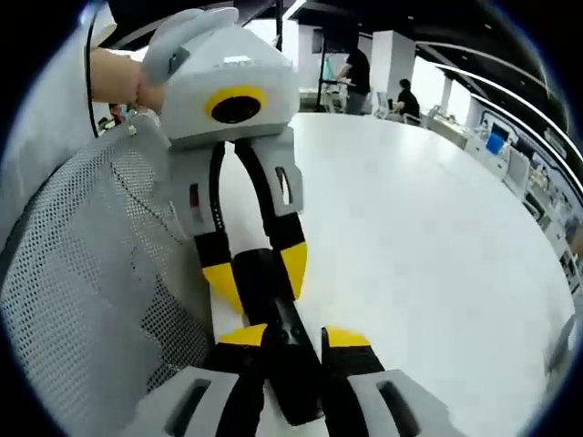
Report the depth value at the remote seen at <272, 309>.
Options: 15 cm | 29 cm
15 cm
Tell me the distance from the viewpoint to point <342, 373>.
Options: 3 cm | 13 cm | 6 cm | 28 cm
6 cm
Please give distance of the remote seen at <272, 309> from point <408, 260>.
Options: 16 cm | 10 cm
16 cm
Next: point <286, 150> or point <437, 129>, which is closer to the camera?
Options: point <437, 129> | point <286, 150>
point <286, 150>
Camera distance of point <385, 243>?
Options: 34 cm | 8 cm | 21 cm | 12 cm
21 cm
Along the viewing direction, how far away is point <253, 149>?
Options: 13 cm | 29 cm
13 cm
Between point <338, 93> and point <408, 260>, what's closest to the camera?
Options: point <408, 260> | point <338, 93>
point <408, 260>
